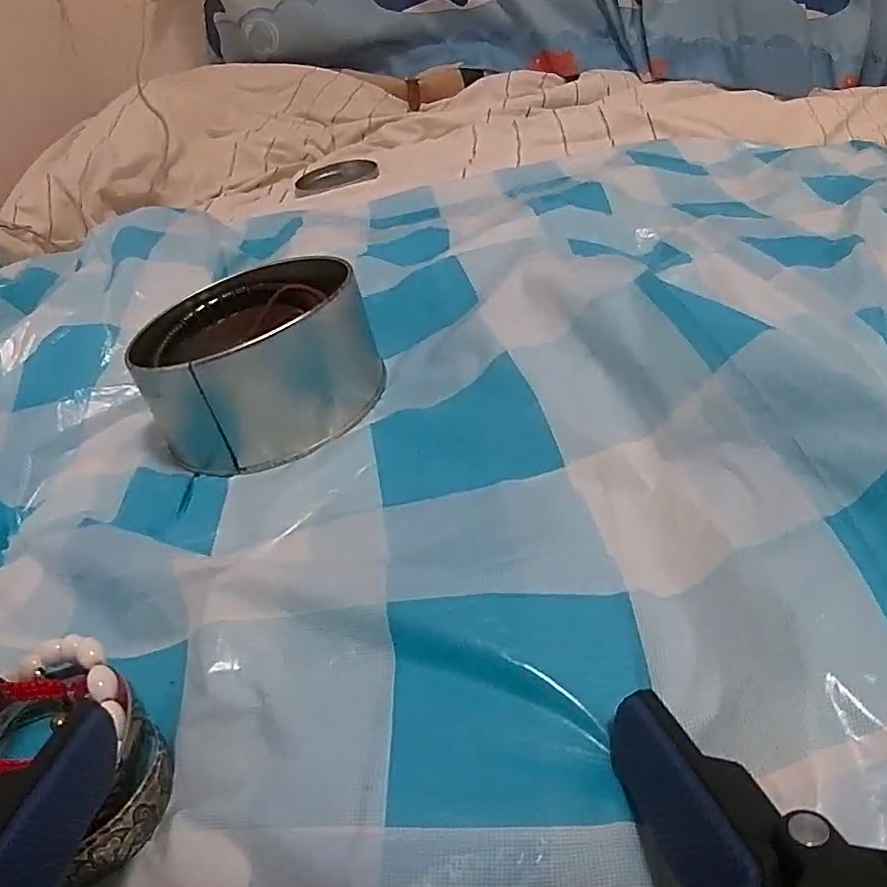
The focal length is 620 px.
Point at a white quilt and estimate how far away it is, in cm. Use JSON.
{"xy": [563, 135], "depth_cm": 59.0}
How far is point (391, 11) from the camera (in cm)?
78.5
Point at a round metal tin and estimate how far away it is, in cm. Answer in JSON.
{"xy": [263, 389], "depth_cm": 21.3}
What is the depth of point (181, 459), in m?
0.244
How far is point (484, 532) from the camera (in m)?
0.163
